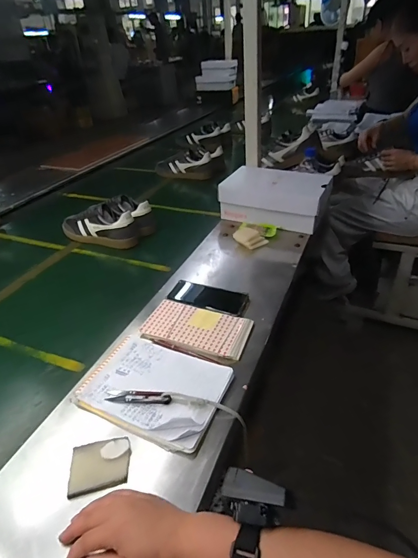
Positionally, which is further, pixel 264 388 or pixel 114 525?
pixel 264 388

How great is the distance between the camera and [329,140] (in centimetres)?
146.3

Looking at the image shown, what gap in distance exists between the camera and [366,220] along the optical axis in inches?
55.40

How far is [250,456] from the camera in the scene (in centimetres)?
109.9

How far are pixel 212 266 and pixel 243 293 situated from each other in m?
0.139

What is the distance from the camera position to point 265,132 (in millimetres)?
2035

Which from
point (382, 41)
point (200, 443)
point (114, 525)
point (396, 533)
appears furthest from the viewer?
point (382, 41)

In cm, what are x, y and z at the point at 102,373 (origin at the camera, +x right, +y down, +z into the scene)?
(-17.7, 15.7, 57.8)

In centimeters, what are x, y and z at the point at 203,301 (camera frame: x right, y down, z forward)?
(-1.1, 4.9, 76.3)

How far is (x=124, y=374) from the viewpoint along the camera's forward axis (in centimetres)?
57.7

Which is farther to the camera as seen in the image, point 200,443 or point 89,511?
point 200,443

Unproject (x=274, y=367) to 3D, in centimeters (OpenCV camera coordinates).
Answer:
(24.0, 32.5, 127.5)

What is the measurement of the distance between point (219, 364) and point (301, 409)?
0.756 meters

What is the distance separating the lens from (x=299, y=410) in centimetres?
119.7

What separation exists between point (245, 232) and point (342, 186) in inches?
28.54

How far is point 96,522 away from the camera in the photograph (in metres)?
0.375

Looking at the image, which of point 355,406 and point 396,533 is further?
point 355,406

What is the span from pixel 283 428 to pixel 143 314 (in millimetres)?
718

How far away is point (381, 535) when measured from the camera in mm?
956

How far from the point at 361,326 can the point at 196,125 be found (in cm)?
125.2

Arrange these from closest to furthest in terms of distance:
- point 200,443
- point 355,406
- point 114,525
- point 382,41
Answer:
point 114,525
point 200,443
point 355,406
point 382,41

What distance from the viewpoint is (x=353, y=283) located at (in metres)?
1.670

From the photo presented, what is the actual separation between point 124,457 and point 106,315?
57.2 cm
